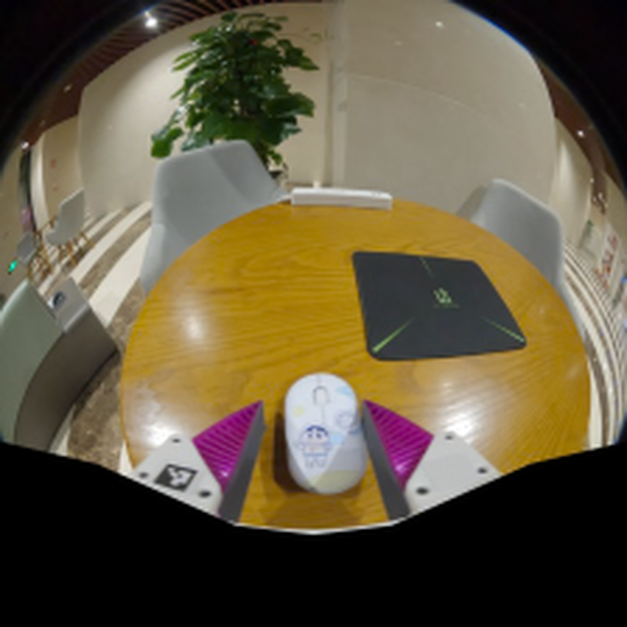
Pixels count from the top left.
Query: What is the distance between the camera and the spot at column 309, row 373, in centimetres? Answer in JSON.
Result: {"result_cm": 22.9}
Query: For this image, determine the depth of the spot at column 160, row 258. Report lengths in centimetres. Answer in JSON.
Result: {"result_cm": 64.8}
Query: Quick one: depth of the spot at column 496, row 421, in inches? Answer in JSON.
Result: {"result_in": 7.0}
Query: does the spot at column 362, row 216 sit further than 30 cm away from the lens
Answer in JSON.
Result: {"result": true}
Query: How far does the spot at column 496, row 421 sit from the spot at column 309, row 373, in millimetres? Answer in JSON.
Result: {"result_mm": 207}
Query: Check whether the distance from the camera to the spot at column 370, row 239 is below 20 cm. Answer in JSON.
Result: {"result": false}
